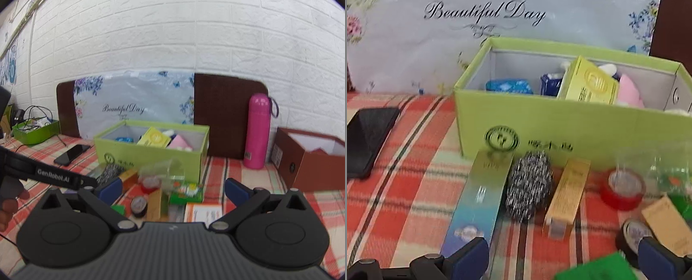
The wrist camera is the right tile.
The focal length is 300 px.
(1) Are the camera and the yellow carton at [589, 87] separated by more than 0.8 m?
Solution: no
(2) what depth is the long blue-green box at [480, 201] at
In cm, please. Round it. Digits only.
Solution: 26
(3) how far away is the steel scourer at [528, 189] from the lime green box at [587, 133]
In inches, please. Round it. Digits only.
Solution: 3
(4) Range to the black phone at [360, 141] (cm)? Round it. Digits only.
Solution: 34
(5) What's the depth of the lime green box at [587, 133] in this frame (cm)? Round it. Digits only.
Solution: 29
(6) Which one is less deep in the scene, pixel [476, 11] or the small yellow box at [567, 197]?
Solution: small yellow box at [567, 197]
